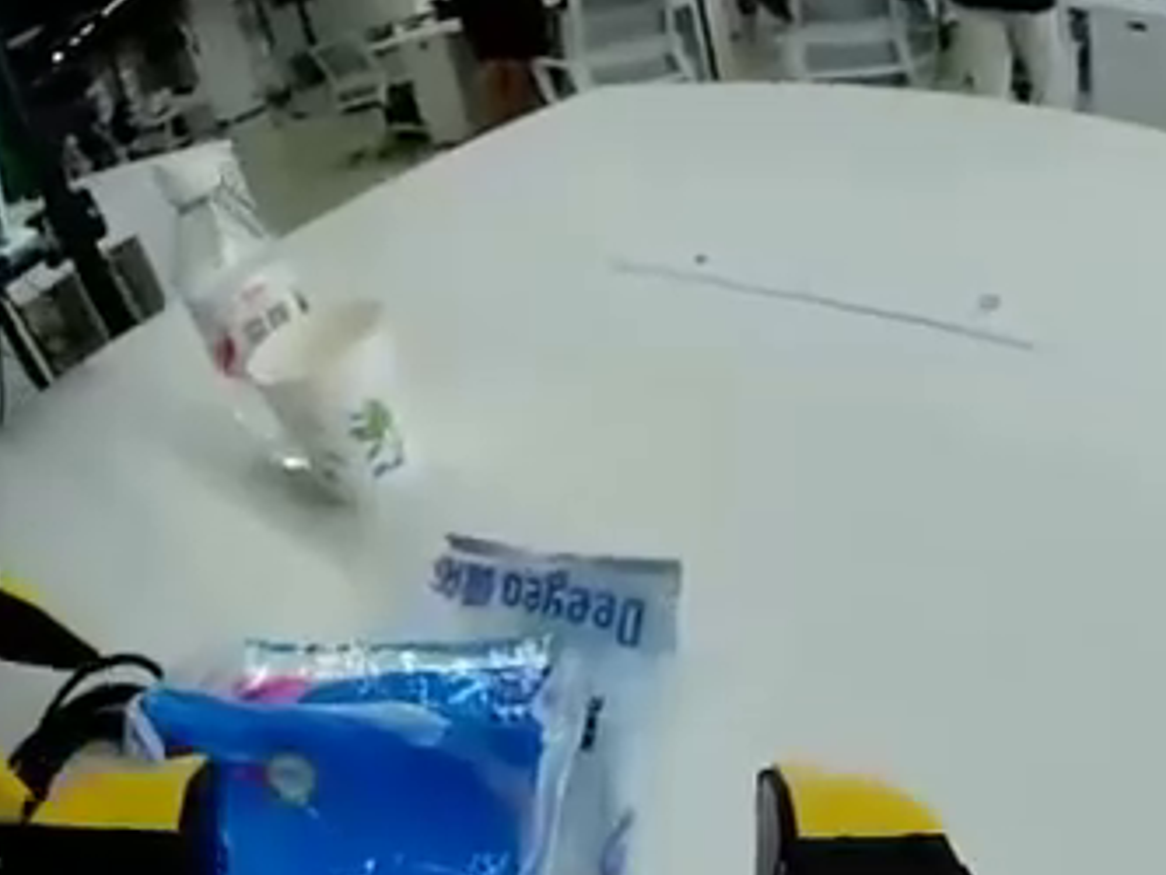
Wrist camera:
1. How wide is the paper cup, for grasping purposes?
6 centimetres
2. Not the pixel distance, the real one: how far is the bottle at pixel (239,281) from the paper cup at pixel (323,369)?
7 centimetres
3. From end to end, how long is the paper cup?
9 centimetres
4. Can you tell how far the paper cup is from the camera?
31 centimetres
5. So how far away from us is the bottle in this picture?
34 centimetres
